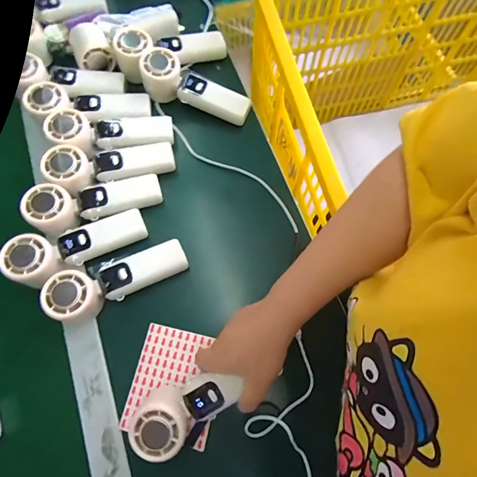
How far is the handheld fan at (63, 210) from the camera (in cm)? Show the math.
Edge pixels: (20, 212), (163, 200)
True size ≈ 18.8 cm
Size in the image = √((163 - 20)² + (212 - 200)²) = 144 px
Focal length ≈ 340 px
Distance from the camera = focal length · true size / size in the image = 340 · 18.8 / 144 = 44.4 cm
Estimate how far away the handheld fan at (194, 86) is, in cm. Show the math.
Edge pixels: (139, 61), (243, 124)
True size ≈ 18.1 cm
Size in the image = √((243 - 139)² + (124 - 61)²) = 122 px
Distance from the camera = focal length · true size / size in the image = 340 · 18.1 / 122 = 50.4 cm
